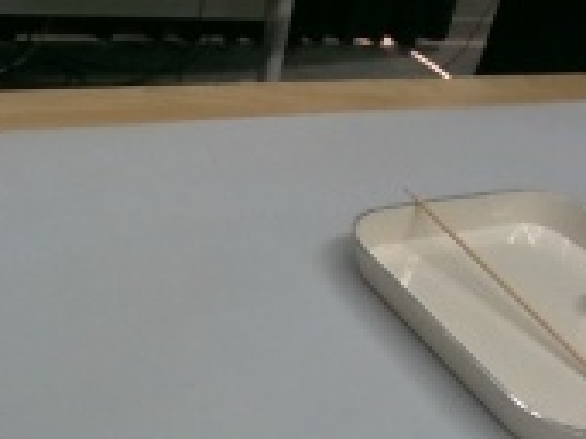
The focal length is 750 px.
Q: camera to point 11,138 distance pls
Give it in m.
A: Around 0.40m.
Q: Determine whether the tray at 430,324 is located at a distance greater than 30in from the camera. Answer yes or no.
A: No.
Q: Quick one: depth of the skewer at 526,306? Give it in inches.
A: Around 13in.
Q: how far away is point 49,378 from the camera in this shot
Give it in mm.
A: Around 253mm.
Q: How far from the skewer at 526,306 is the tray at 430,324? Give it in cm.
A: Around 7cm.
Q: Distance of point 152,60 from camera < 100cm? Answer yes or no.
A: No.
